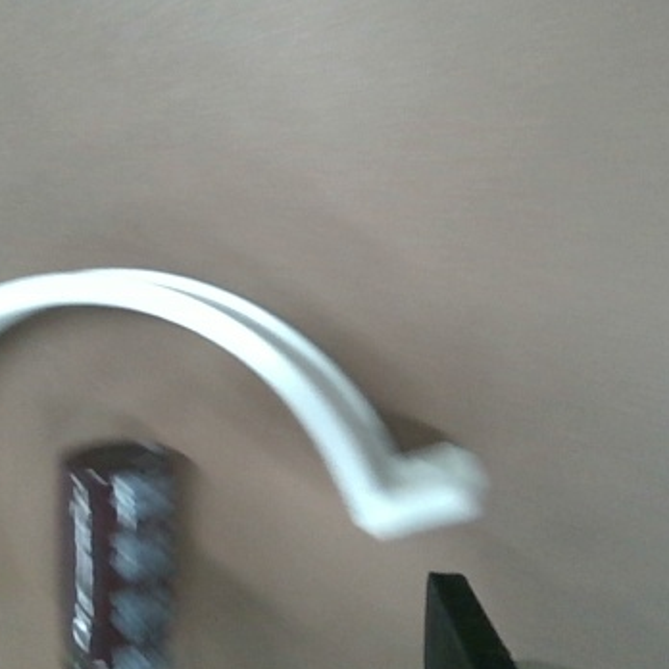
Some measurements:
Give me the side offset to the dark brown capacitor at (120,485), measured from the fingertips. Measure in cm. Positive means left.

2.5

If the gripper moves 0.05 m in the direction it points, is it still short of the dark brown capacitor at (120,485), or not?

No

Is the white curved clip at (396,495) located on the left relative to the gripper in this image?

No

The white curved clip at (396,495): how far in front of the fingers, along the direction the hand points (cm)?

1.7

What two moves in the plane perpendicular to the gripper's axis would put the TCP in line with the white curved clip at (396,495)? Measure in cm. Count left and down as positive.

(-4.5, -2.1)

